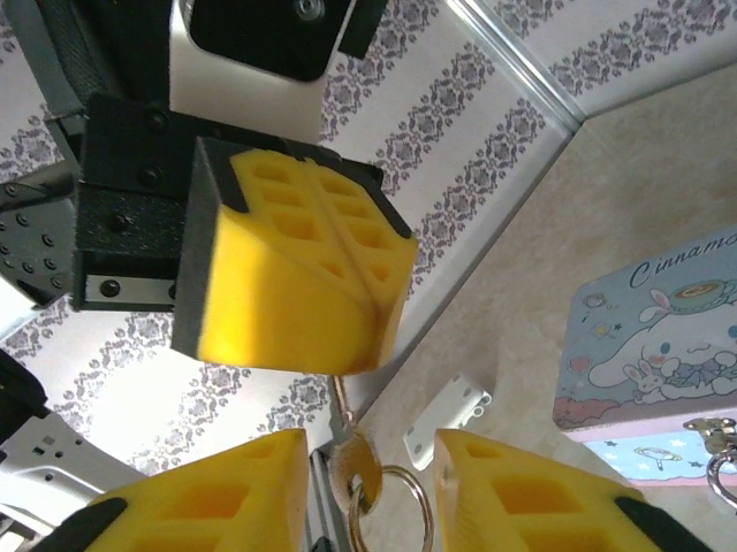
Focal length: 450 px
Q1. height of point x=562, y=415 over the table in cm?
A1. 7.4 cm

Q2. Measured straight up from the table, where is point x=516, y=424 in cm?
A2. 0.0 cm

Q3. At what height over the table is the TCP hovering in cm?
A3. 24.1 cm

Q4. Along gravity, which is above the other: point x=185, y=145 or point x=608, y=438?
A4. point x=185, y=145

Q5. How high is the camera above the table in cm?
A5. 28.5 cm

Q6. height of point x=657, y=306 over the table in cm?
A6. 7.5 cm

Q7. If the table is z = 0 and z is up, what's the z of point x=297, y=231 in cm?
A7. 28.0 cm

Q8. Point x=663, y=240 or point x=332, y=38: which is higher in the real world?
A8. point x=332, y=38

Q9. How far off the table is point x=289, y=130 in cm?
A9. 30.1 cm

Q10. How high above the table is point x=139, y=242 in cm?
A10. 31.4 cm

